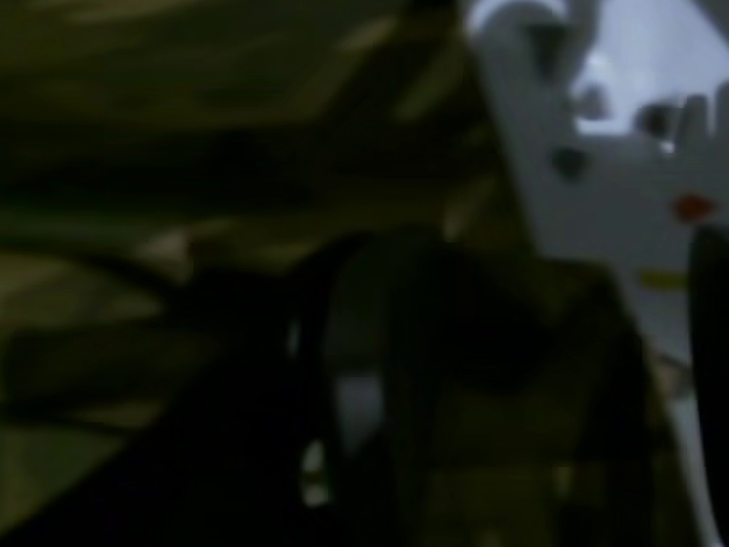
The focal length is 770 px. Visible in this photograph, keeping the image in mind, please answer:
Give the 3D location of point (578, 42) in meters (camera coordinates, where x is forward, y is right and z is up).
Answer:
(0.122, 0.035, 0.038)

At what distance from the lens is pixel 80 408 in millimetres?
116

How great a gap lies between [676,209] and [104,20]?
0.302ft

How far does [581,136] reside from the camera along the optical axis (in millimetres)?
125

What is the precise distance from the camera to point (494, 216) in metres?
0.128

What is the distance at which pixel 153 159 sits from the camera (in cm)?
12.7

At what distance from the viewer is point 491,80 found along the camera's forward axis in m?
0.123

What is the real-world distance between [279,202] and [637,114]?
0.060 m

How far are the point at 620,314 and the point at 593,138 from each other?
31 mm

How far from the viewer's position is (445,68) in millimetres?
122

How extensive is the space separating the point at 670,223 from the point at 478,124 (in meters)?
0.038

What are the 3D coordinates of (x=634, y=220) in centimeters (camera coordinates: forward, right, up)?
(12.7, 4.6, 0.9)

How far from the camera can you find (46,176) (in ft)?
0.416

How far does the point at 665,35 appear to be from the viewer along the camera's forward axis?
0.401ft

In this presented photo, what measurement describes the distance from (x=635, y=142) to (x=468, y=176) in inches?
1.15

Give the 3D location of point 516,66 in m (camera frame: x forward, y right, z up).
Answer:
(0.122, 0.025, 0.033)

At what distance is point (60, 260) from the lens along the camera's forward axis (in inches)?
4.92
